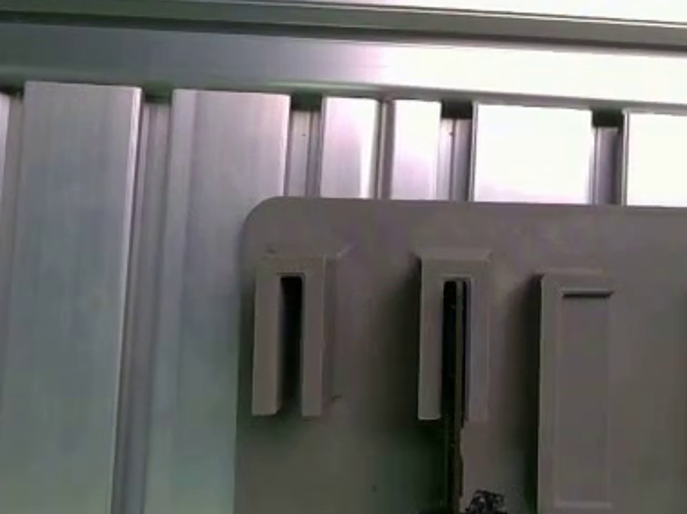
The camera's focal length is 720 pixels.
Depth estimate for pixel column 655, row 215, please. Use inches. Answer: 6.9 inches
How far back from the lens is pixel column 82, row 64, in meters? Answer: 0.193 meters
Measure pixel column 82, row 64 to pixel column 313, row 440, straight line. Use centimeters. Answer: 11.4 centimeters
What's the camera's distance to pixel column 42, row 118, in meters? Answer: 0.194 meters
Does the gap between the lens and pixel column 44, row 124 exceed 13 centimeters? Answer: Yes
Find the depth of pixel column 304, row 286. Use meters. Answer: 0.161 meters
